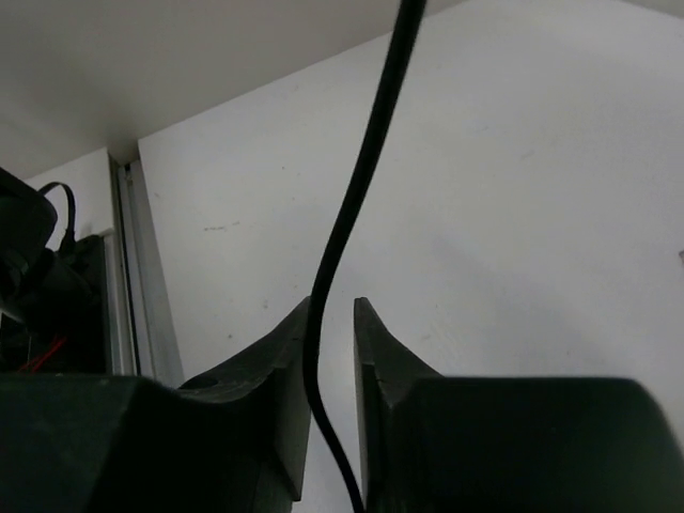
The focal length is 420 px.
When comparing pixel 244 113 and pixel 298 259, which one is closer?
pixel 298 259

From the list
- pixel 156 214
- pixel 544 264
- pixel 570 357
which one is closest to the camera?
pixel 570 357

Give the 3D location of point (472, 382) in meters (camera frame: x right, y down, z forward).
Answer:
(0.010, 0.010, 0.034)

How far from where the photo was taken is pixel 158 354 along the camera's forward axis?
36.3 cm

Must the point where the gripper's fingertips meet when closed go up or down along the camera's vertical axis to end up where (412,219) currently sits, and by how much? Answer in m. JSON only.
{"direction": "up", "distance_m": 0.051}

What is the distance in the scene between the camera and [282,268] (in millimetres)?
392

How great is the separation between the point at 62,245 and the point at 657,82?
68.0cm

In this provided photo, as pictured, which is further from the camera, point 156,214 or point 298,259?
point 156,214

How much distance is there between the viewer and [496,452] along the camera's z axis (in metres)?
0.030

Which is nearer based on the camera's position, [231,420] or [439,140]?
[231,420]

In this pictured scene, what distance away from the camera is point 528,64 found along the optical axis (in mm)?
528

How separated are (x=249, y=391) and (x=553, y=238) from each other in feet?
1.122

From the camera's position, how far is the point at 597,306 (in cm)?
30.5

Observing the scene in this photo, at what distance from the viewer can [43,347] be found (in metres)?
0.376

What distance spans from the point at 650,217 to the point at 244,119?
0.490 meters

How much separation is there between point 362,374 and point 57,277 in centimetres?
38.4

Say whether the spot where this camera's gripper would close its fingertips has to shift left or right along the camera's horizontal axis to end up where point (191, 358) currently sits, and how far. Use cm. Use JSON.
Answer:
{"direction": "left", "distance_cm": 12.7}

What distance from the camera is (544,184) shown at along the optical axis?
1.287 feet

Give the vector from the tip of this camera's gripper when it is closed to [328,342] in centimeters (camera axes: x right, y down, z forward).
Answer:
(-1.2, 5.1, 18.3)

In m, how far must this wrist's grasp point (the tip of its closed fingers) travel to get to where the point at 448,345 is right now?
0.185

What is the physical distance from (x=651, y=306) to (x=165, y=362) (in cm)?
38.2

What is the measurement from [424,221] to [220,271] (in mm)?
201

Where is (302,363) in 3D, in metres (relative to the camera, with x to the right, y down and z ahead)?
(-0.012, 0.027, 0.101)

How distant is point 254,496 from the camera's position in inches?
2.59

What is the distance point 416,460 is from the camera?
0.106ft

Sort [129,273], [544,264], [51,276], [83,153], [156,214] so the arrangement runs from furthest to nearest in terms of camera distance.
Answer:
[83,153] > [156,214] > [129,273] > [51,276] > [544,264]

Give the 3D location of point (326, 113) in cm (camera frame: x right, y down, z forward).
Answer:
(-3.3, -18.3, 54.9)
